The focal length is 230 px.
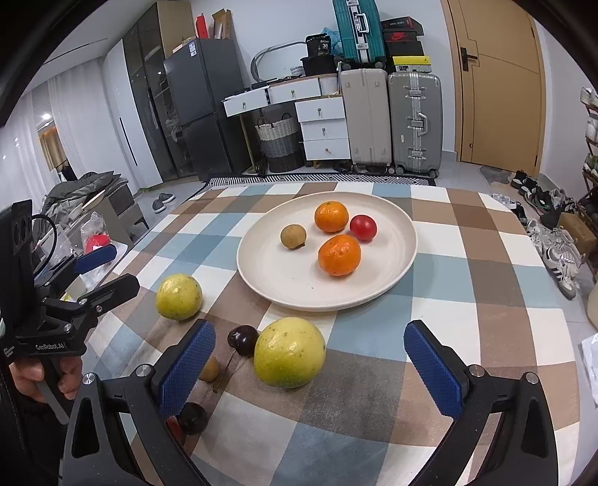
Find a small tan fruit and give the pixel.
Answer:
(209,368)

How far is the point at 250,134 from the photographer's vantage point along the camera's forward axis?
1.817m

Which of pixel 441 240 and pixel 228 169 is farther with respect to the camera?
pixel 228 169

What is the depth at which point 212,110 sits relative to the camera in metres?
1.533

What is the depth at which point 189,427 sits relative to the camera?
0.378 feet

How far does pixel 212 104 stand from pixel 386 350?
2.114m

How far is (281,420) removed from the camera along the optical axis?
0.441 ft

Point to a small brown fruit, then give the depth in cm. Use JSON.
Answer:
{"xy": [293, 236], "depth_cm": 26.1}

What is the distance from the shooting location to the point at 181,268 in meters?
0.291

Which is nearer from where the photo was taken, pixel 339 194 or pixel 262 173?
pixel 339 194

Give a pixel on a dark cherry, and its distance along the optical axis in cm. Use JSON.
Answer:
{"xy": [242, 339], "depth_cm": 16.9}

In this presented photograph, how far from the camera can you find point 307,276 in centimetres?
23.5

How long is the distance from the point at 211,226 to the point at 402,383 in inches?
14.11

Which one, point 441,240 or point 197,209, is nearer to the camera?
point 441,240

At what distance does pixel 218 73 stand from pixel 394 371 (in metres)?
2.287

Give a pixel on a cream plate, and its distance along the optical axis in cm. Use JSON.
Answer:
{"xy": [261, 276], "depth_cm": 24.1}

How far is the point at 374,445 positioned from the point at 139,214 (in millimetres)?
2006

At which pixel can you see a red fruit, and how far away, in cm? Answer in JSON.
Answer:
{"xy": [362, 227], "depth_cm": 24.2}

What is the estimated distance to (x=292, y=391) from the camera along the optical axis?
151mm

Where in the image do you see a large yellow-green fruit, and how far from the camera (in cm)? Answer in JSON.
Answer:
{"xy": [289, 352], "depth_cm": 13.1}

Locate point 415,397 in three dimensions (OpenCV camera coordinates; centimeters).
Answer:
(7.5, 9.9, 12.9)

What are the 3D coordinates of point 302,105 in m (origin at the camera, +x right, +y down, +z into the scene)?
(-0.055, -1.078, 1.348)

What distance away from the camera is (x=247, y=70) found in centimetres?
158.4
